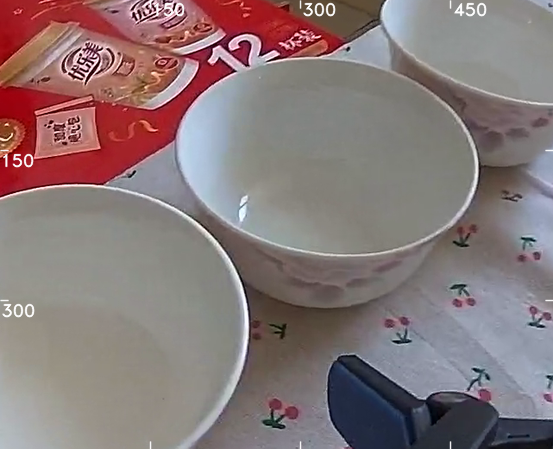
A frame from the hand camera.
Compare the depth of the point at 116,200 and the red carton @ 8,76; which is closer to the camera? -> the point at 116,200
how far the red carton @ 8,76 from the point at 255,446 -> 31.1 cm
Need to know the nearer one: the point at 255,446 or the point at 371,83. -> the point at 255,446
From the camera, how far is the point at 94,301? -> 18.6 cm
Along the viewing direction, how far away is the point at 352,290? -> 21.5 cm
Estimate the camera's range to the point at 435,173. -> 24.3 cm
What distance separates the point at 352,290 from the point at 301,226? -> 6.2 cm
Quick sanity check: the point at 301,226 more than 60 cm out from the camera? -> no
